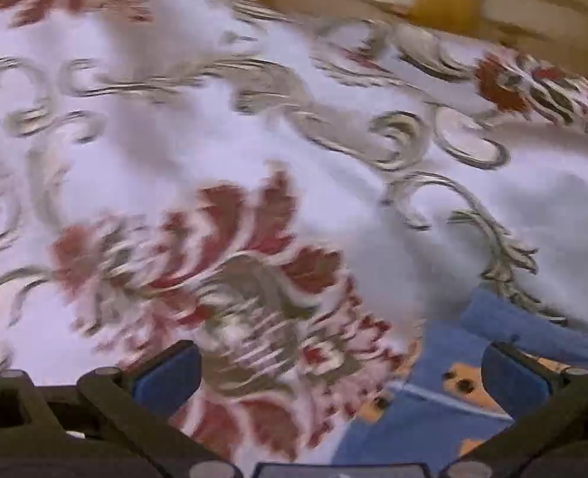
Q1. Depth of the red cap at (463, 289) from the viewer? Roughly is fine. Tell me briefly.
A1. I don't see any red cap in this image.

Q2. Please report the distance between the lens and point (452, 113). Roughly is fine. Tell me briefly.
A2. Point (452, 113) lies at roughly 207mm from the camera.

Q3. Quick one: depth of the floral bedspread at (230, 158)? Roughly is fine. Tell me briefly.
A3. From the lens, the floral bedspread at (230, 158) is about 239mm away.

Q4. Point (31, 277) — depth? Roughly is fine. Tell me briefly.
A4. Measured from the camera, point (31, 277) is 223mm away.

